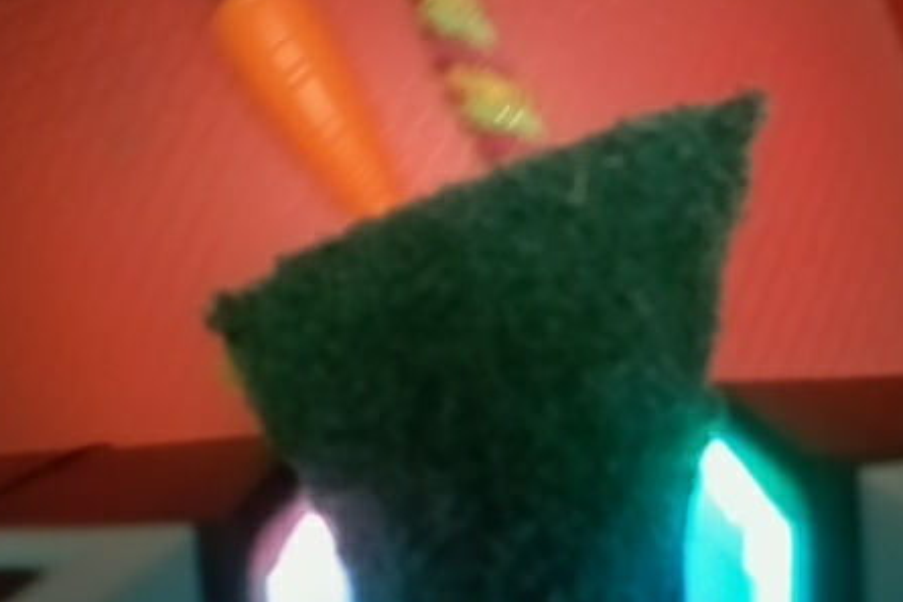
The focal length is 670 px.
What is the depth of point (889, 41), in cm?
22.7
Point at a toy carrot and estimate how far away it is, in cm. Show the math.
Location: (270, 31)
Opposite edges: (242, 73), (325, 25)
Apparent span = √((325 - 242)² + (73 - 25)²) = 96 px
Actual span ≈ 2.7 cm
Distance = focal length × actual span / apparent span = 670 × 2.7 / 96 = 18.8 cm
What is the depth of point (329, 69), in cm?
18.7
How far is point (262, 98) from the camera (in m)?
0.19
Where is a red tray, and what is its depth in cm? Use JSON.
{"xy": [100, 183], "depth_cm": 19.7}
